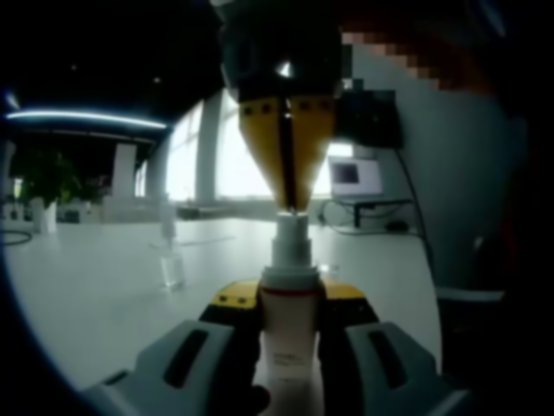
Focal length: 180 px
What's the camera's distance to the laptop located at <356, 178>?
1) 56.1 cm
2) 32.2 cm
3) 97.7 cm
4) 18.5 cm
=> 3
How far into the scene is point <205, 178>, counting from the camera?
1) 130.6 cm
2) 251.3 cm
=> 2
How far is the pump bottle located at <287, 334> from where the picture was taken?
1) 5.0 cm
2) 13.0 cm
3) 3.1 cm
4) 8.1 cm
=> 4
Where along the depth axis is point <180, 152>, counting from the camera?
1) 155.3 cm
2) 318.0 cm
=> 2
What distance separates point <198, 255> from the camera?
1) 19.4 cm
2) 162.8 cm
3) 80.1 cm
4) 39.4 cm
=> 4
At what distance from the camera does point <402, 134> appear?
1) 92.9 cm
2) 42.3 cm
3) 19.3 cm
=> 1
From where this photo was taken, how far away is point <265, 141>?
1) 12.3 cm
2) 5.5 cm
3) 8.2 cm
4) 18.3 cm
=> 3
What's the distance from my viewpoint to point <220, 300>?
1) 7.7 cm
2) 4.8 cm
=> 1
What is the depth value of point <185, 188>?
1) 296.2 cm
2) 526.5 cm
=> 1
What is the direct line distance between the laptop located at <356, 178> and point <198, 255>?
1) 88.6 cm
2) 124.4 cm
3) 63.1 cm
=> 1
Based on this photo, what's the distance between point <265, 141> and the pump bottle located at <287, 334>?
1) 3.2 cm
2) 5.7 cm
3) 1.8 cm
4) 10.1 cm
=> 4
